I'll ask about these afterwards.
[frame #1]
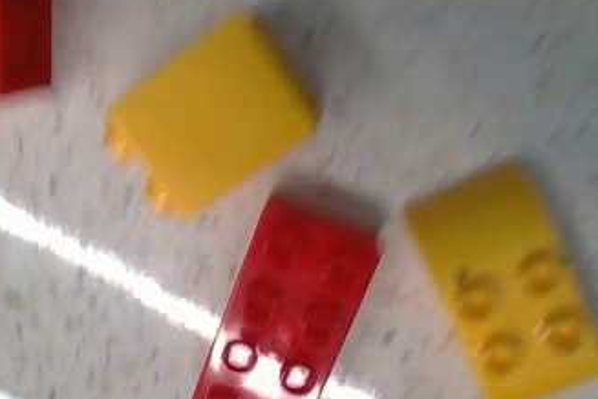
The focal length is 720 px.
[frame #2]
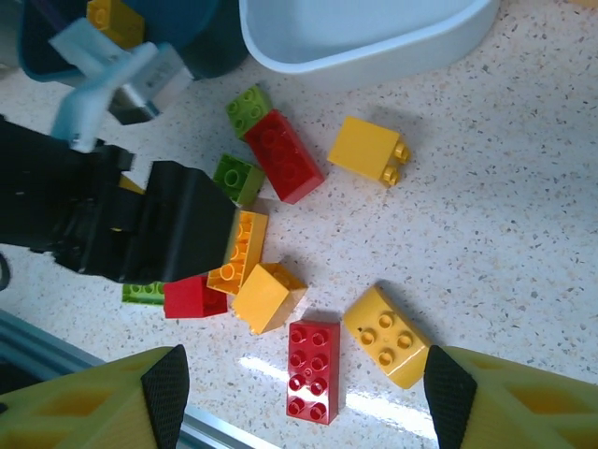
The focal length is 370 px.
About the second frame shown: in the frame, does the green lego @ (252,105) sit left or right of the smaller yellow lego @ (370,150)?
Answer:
Left.
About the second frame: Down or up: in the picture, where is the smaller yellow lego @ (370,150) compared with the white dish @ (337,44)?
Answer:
Down.
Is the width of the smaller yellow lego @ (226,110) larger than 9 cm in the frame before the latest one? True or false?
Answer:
False.
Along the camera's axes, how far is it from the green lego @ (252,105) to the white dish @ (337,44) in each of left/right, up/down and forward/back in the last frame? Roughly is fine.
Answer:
7 cm right, 4 cm up and 1 cm back.
